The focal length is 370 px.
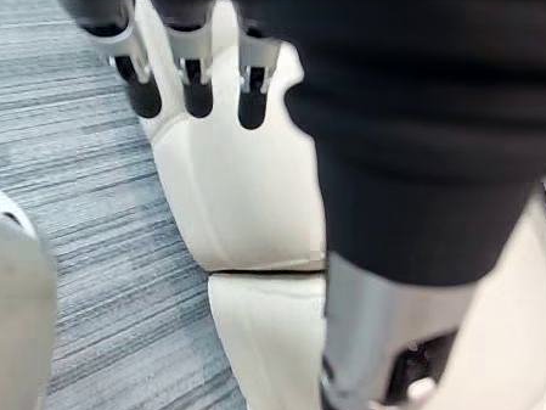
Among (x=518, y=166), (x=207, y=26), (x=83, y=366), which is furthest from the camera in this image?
(x=83, y=366)

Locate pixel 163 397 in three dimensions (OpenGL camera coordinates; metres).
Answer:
(-0.189, -0.332, -0.615)

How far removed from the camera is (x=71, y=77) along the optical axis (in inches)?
24.40

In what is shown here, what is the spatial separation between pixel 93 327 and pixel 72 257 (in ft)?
0.40

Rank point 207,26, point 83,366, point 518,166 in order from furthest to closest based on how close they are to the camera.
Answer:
point 83,366
point 207,26
point 518,166

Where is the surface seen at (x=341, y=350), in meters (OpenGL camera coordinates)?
(0.011, -0.025, -0.064)

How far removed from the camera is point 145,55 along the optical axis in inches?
5.52

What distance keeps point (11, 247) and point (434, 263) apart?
0.17 m

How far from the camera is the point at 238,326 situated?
53.5 centimetres

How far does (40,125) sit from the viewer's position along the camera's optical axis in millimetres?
583

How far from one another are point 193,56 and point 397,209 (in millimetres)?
122

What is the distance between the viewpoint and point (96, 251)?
1.957ft

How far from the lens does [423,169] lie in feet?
0.16

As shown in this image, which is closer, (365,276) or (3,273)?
(365,276)

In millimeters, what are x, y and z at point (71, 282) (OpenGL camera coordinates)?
(-328, -126, -571)

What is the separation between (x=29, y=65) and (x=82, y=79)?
8.1 centimetres

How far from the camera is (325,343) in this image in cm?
7.0

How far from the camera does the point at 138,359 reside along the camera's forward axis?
0.60 meters

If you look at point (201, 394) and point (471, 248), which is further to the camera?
point (201, 394)

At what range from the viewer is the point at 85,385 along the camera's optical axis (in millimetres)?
560

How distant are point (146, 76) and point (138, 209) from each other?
21.00 inches

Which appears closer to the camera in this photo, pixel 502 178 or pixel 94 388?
pixel 502 178

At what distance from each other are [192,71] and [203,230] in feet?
1.29
